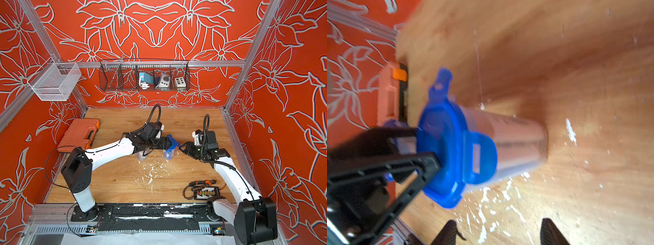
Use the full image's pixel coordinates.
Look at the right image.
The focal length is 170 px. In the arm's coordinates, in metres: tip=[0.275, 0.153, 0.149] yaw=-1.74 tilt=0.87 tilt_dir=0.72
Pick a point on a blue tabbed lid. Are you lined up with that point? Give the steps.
Blue tabbed lid: pixel (442, 148)
Where the gripper would land if lowered vertically: (580, 183)
Offset right in the picture ≈ -0.061 m
Offset up in the picture ≈ 0.040 m
Picture right, in the arm's axes = (cos(yaw), sin(yaw)) = (cos(-1.74), sin(-1.74)) = (-0.168, -0.986)
Picture up, in the arm's axes = (-sin(yaw), cos(yaw)) = (0.986, -0.168)
Move = offset right · picture right + offset up · picture up = -0.061 · (-0.168, -0.986) + 0.040 · (0.986, -0.168) = (0.050, 0.053) m
New position = tip + move = (0.275, 0.153) + (0.050, 0.053) = (0.325, 0.206) m
Length of the move = √(0.050² + 0.053²) = 0.073 m
Lined up (within 0.02 m)? 0.073 ≥ 0.02, so no
